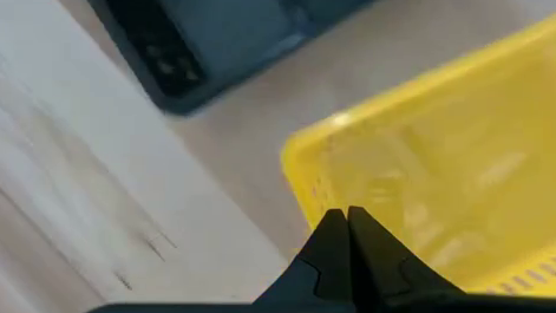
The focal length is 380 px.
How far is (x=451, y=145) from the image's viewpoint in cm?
19.9

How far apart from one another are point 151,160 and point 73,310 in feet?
0.334

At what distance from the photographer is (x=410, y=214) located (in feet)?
0.662

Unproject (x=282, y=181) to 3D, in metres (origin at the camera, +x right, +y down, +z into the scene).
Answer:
(0.003, 0.015, 0.227)

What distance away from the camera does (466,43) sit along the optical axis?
0.675 feet

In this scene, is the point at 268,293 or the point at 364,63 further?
the point at 364,63

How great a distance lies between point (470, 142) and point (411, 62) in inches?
2.14

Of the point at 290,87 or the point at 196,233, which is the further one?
the point at 196,233

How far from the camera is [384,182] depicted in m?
0.200

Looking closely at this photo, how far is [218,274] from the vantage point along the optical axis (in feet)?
0.754

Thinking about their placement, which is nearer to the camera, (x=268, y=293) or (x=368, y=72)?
(x=268, y=293)

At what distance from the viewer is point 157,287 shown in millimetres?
231

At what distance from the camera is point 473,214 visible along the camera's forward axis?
0.202 m

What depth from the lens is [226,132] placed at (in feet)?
0.748

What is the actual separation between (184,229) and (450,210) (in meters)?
0.153

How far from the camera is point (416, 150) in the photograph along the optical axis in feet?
0.651

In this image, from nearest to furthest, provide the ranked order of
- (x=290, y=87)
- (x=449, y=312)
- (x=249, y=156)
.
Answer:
1. (x=449, y=312)
2. (x=290, y=87)
3. (x=249, y=156)

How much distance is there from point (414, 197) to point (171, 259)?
0.146 metres

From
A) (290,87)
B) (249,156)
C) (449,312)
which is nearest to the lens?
(449,312)

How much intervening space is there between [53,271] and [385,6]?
24.7 centimetres

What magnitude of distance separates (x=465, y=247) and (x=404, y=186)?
50 mm

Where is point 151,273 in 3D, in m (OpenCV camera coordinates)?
(-0.075, 0.070, 0.231)

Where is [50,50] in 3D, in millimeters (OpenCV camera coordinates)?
(-134, -63, 232)
